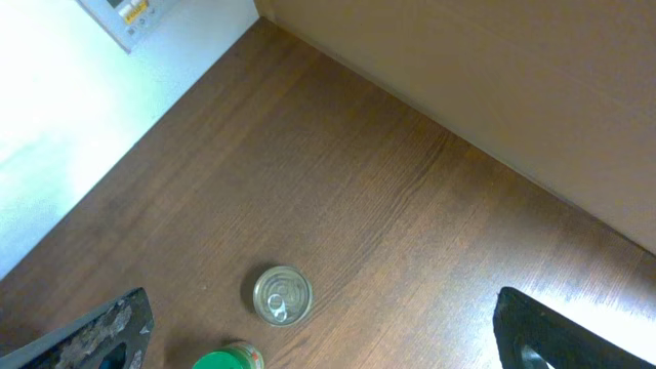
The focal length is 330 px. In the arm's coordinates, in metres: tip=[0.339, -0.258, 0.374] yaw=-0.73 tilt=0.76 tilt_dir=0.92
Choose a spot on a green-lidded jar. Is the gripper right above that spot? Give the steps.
Green-lidded jar: at (231, 354)
Going straight down, the gripper lands at: (347, 298)
Error right in the image ~ -0.130 m
Error up in the image ~ -0.060 m
Image right, in the arm's axes = (cos(yaw), sin(yaw)) = (cos(-0.73), sin(-0.73)) = (0.745, -0.667)
Image up, in the arm's axes = (-sin(yaw), cos(yaw)) = (0.667, 0.745)
Move = error right * image right + error up * image up = -0.130 * (0.745, -0.667) + (-0.060) * (0.667, 0.745) = (-0.137, 0.042) m
New position = tip + move = (0.339, -0.258) + (-0.137, 0.042) = (0.202, -0.216) m
Distance to move = sqrt((-0.137)**2 + 0.042**2) = 0.143 m
Lined up (within 0.02 m)? 0.143 >= 0.02, so no
